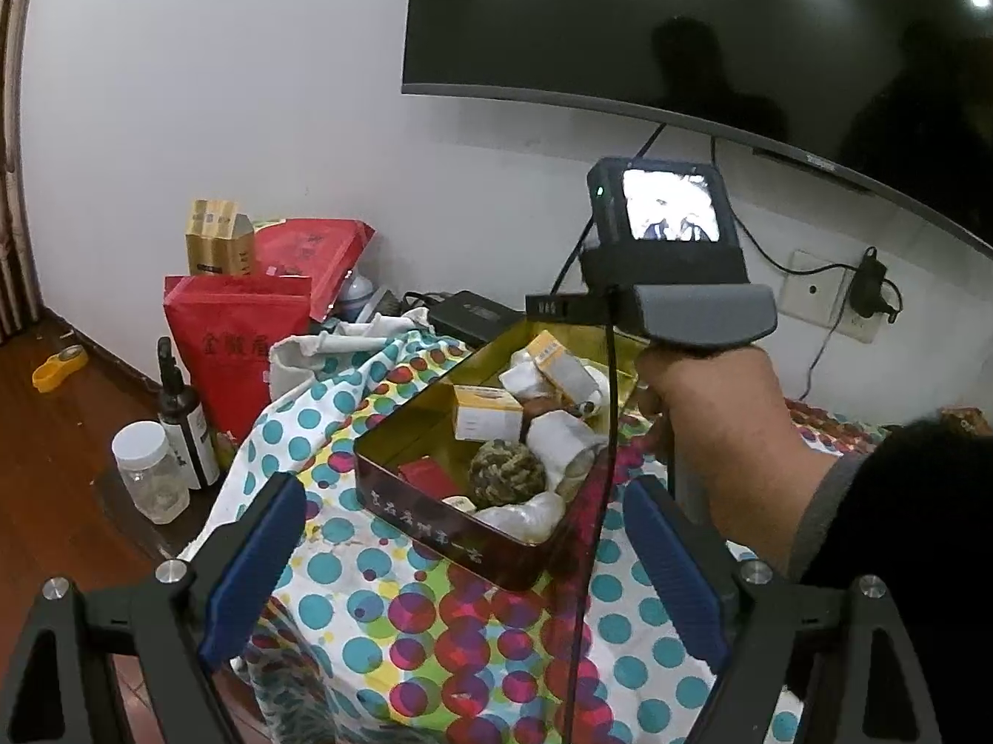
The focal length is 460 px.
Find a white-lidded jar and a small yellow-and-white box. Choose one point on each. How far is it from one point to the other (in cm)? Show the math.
White-lidded jar: at (147, 466), depth ≈ 39.3 cm
Small yellow-and-white box: at (485, 413), depth ≈ 34.7 cm
Gap across the image ≈ 36.5 cm
Depth gap = 39.3 - 34.7 = 4.6 cm
Distance = sqrt(gap across the image^2 + depth gap^2) = sqrt(36.5^2 + 4.6^2) = 36.8 cm
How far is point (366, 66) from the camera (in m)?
0.567
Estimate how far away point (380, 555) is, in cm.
29.3
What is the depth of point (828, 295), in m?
0.449
